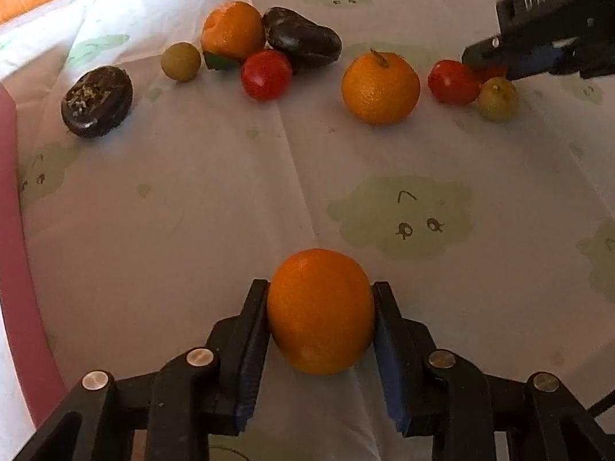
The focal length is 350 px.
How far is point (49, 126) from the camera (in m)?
0.174
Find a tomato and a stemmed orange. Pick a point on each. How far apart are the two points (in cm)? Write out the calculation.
Tomato: pixel (266, 75), depth ~ 17.4 cm
Stemmed orange: pixel (381, 87), depth ~ 15.9 cm
Offset across the image ~ 5.8 cm
Depth offset = 17.4 - 15.9 = 1.5 cm
Distance = sqrt(offset across the image**2 + depth offset**2) = sqrt(5.8**2 + 1.5**2) = 6.0 cm
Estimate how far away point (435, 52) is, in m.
0.230
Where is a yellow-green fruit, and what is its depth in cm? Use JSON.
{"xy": [497, 99], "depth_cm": 17.7}
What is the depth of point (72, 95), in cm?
15.3
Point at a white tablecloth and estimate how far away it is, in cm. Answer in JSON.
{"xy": [207, 171], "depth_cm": 15.8}
